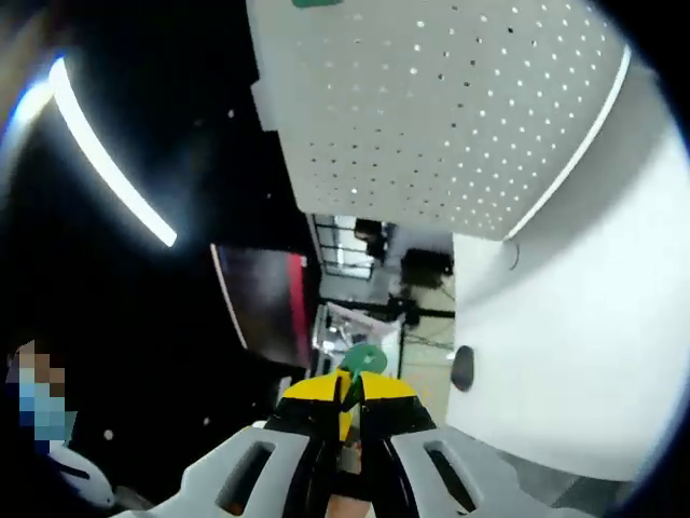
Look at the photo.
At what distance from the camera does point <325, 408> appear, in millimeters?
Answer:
72 millimeters.
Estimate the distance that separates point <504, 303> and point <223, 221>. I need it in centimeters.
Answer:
298.6 centimeters.
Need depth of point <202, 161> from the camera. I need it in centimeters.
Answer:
191.7 centimeters.
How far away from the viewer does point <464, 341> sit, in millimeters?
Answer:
459 millimeters.
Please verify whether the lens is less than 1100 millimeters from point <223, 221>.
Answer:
No.
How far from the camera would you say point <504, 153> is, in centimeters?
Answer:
19.6 centimeters.
